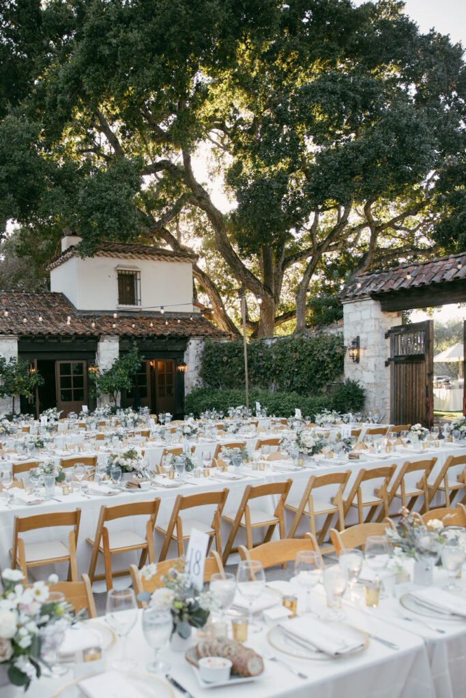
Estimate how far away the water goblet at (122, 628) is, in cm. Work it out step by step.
Edges: (121, 589), (121, 664)
Physical size ≈ 31.4 cm
Size in pixels = 664 - 589 = 75 px
Focal length ≈ 580 px
Depth = focal length × physical size / size in pixels = 580 × 31.4 / 75 = 242.8 cm
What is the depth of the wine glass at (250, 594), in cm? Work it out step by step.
Edges: (250, 559), (250, 622)
Physical size ≈ 28.7 cm
Size in pixels = 622 - 559 = 63 px
Depth = focal length × physical size / size in pixels = 580 × 28.7 / 63 = 264.2 cm
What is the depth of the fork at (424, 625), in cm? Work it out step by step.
Edges: (402, 616), (445, 633)
Physical size ≈ 21.8 cm
Size in pixels = √((445 - 402)² + (633 - 616)²) = 46 px
Depth = focal length × physical size / size in pixels = 580 × 21.8 / 46 = 274.9 cm
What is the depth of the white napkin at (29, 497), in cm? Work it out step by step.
Edges: (12, 495), (44, 500)
Physical size ≈ 29.9 cm
Size in pixels = √((44 - 12)² + (500 - 495)²) = 32 px
Depth = focal length × physical size / size in pixels = 580 × 29.9 / 32 = 541.9 cm
